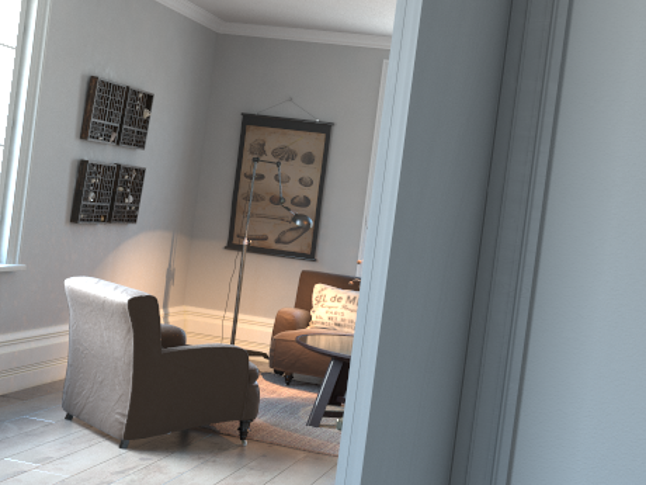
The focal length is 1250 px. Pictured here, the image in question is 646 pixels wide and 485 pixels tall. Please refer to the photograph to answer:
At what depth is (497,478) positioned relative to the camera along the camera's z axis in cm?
263

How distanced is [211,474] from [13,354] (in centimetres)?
197

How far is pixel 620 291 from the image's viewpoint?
2.61 metres

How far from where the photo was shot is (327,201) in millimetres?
10150

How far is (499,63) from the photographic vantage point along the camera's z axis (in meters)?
2.62

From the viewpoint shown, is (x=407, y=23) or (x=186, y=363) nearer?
(x=407, y=23)

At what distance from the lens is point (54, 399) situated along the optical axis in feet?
24.2

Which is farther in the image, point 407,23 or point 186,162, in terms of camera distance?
point 186,162

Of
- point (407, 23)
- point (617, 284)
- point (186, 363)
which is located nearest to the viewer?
point (407, 23)

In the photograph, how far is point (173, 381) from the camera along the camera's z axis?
6.39 meters

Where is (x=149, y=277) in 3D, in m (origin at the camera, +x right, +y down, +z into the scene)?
(-1.34, 0.27, 9.57)

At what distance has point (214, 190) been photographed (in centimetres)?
1037

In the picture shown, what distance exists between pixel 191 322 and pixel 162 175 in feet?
4.79

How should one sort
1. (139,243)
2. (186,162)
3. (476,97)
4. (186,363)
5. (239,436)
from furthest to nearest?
(186,162) → (139,243) → (239,436) → (186,363) → (476,97)

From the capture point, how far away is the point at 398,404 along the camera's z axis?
216 centimetres

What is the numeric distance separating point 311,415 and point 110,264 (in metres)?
2.08

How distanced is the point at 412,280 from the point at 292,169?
318 inches

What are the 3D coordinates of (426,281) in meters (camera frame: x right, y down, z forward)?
(0.19, 0.07, 2.24)

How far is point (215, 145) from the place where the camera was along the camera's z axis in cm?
1037

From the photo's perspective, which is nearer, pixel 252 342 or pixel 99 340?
pixel 99 340

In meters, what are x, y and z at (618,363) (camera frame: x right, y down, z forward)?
(0.61, 0.25, 2.61)

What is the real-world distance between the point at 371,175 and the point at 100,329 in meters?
3.96

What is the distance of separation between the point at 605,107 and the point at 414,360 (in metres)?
0.75
